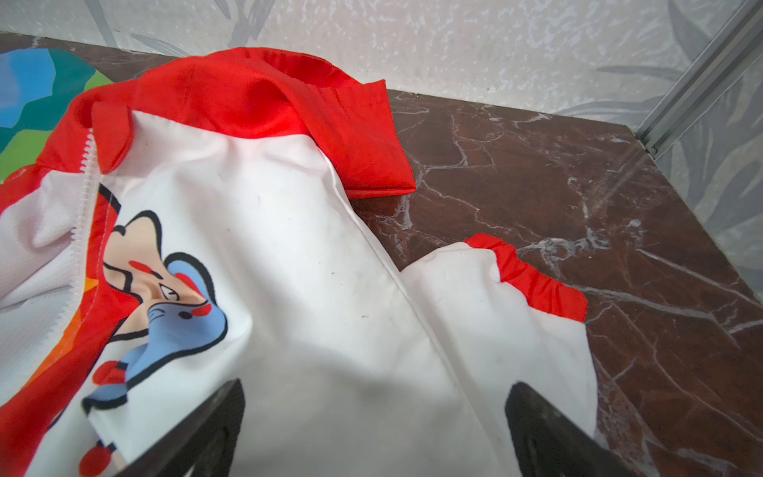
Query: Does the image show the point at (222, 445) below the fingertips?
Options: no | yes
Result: yes
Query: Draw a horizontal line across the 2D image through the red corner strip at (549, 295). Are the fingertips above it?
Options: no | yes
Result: no
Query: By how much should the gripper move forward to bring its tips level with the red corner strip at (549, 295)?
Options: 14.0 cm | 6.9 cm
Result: 6.9 cm
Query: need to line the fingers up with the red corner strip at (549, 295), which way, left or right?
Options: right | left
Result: right
